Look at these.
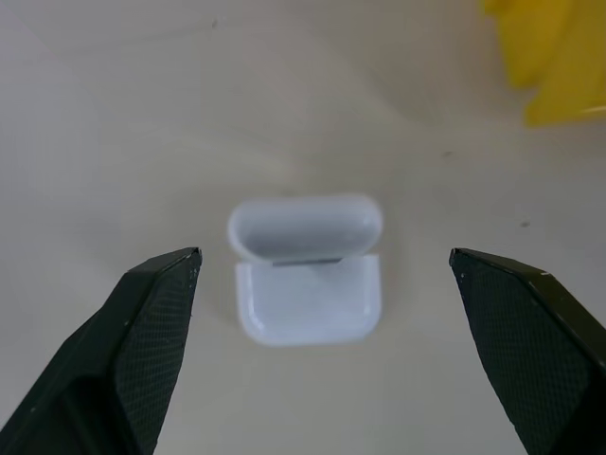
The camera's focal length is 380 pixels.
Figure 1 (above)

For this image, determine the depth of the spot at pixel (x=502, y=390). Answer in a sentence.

The depth is 7.7 centimetres.

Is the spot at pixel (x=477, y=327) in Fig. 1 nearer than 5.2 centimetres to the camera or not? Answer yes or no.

No

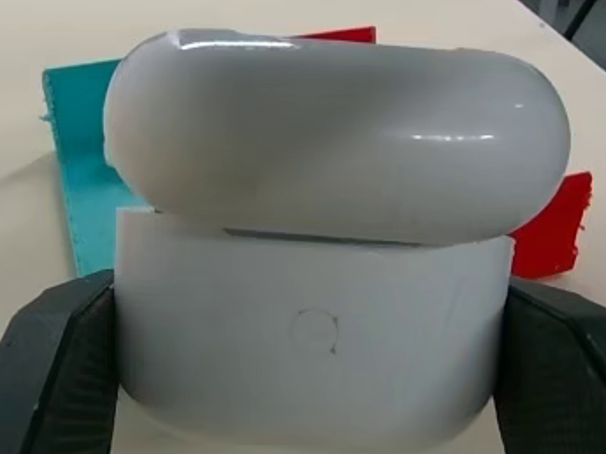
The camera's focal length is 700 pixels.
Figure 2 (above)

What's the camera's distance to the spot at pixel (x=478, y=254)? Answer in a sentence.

It's 8.5 centimetres away.

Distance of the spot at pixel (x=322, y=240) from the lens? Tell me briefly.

8.3 centimetres from the camera.

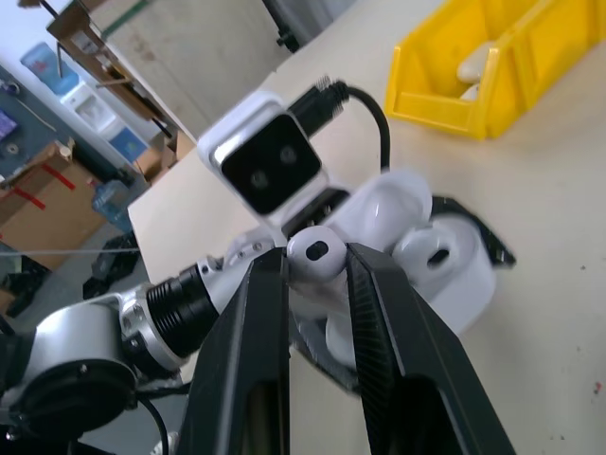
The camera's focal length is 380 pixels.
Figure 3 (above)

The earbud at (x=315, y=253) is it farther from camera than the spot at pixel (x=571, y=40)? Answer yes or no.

No

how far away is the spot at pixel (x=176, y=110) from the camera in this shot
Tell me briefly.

103.8 centimetres, roughly.

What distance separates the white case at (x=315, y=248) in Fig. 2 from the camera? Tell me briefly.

Close to 8.2 centimetres.

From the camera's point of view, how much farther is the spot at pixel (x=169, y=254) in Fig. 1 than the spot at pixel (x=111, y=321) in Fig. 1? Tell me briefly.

2.9 centimetres more distance.

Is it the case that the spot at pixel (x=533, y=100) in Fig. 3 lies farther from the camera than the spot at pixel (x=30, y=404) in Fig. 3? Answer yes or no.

Yes

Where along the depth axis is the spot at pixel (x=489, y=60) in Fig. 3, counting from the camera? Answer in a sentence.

I'd estimate 27.4 centimetres.

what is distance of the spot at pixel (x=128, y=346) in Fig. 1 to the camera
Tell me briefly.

About 6.0 centimetres from the camera.

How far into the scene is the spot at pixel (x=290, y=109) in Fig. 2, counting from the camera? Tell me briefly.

7.5 centimetres from the camera.

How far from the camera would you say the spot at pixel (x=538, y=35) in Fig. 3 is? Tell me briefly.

Roughly 28.4 centimetres.

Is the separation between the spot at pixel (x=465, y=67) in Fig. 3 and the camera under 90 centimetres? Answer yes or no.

Yes

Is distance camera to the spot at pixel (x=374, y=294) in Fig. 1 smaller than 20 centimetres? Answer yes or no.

Yes

